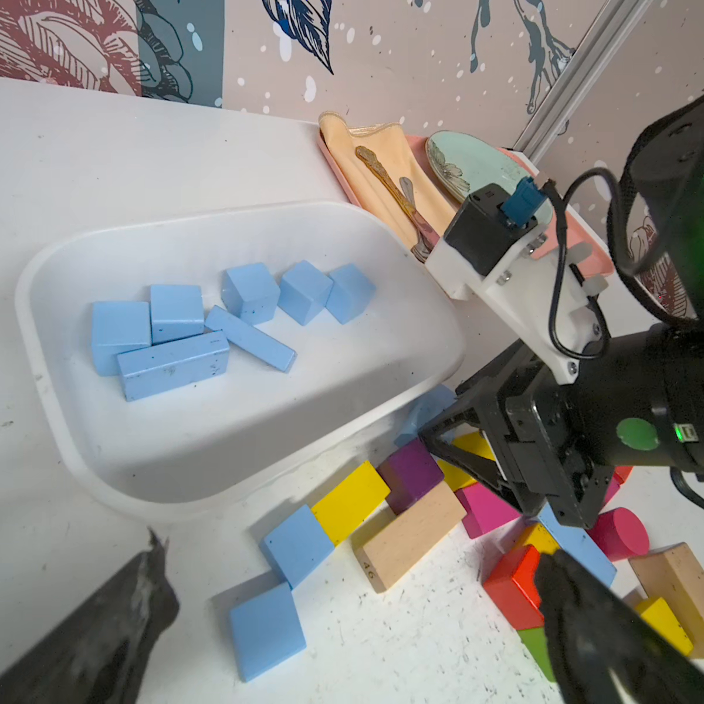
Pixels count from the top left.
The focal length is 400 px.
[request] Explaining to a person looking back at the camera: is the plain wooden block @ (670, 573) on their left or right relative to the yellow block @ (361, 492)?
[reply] Left.
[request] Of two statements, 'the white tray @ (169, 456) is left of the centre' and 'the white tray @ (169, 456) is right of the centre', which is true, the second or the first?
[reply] The first.
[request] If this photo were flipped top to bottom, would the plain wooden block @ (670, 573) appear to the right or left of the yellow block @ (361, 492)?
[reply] Right.
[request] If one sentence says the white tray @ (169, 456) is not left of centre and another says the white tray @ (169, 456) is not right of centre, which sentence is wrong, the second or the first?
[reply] The first.
